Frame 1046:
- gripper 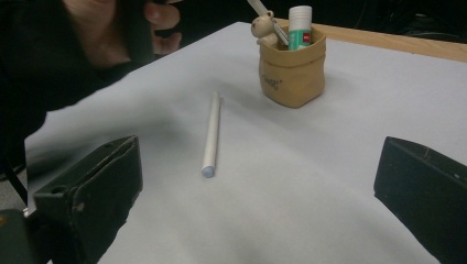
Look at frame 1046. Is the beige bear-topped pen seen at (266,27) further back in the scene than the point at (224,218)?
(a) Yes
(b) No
a
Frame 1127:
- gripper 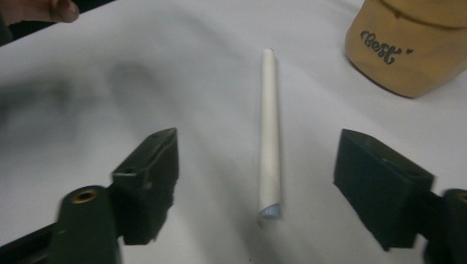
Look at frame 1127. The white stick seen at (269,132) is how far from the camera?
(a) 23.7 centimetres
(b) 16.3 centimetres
b
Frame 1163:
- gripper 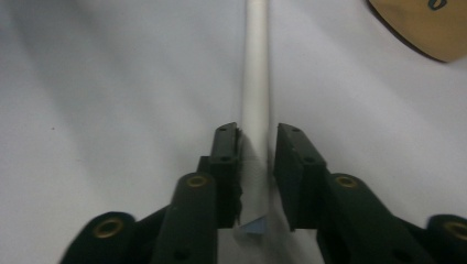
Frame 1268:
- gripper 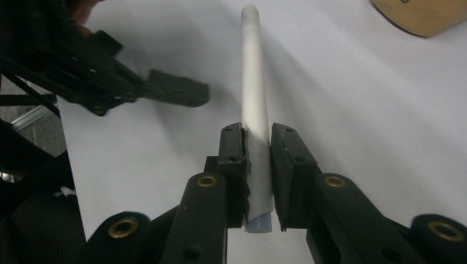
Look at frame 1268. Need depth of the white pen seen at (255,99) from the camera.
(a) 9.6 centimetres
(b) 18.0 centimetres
a
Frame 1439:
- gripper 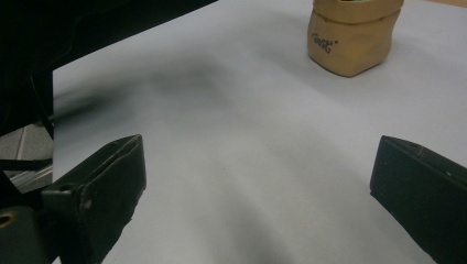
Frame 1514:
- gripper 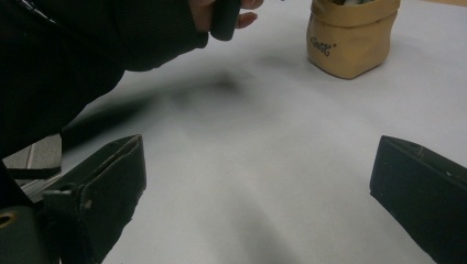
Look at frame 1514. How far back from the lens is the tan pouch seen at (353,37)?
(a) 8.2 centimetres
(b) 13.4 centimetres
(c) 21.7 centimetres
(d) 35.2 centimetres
c
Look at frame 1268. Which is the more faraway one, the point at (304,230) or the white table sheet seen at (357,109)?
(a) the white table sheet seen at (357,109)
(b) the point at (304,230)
a
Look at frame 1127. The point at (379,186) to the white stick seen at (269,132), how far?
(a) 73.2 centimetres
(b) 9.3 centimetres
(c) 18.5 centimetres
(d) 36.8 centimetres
b
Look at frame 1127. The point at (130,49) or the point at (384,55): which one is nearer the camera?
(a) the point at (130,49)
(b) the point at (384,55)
b
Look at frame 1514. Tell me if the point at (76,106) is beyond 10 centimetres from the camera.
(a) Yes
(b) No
a
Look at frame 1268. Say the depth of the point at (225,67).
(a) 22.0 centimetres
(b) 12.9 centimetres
a
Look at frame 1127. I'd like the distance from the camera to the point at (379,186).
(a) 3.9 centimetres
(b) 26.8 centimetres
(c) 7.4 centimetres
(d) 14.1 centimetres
c
